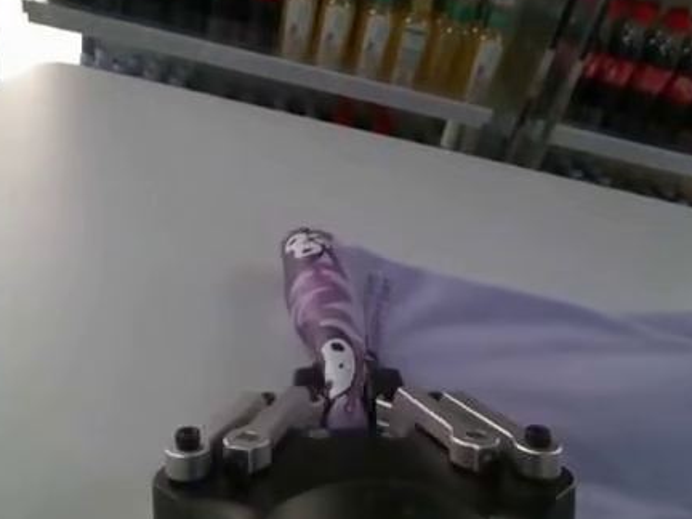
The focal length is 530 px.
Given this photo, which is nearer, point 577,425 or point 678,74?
point 577,425

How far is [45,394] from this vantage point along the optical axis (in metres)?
0.184

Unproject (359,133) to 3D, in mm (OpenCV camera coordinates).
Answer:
(13, -123, 513)

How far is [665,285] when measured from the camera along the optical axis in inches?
16.14

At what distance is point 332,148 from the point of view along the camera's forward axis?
1.523ft

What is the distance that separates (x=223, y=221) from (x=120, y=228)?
0.200 feet

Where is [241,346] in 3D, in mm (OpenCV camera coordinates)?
(-47, 39, 234)

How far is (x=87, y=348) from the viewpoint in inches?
8.16

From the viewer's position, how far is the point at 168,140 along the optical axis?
0.391 meters

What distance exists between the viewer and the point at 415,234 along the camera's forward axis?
1.219 ft

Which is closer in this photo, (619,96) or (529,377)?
(529,377)

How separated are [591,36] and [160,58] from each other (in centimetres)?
88.2

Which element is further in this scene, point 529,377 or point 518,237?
point 518,237

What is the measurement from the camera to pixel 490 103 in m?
1.044

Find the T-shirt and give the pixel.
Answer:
(567, 383)

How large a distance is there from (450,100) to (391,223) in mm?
726

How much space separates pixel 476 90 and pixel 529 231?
0.694 m

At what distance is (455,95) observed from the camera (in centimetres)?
104.7
